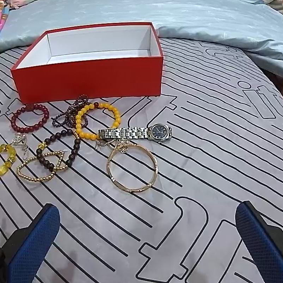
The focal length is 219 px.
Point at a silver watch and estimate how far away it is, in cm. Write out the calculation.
Position in the image: (136, 133)
Endpoints: (97, 133), (171, 133)
Size in the image = 171 - 97 = 74 px
Actual size ≈ 9.0 cm
Depth = focal length · actual size / size in the image = 219 · 9.0 / 74 = 26.6 cm
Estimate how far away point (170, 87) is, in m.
0.347
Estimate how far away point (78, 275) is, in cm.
16.0
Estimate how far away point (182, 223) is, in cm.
20.0
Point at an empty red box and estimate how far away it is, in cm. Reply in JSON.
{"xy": [89, 75], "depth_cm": 28.9}
